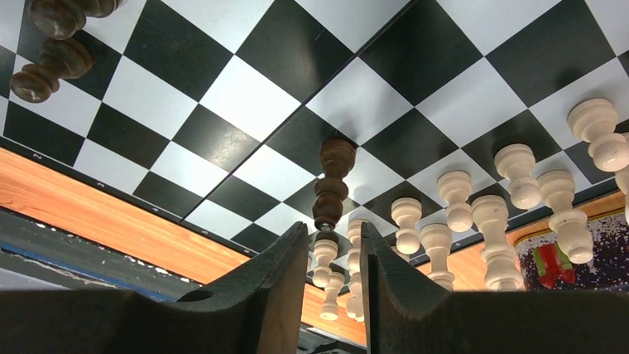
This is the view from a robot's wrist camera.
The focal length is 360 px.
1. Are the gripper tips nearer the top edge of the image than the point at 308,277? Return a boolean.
True
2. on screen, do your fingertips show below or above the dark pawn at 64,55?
Below
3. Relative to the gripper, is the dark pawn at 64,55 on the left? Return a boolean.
True
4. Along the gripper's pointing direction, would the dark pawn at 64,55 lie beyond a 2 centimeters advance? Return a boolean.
True
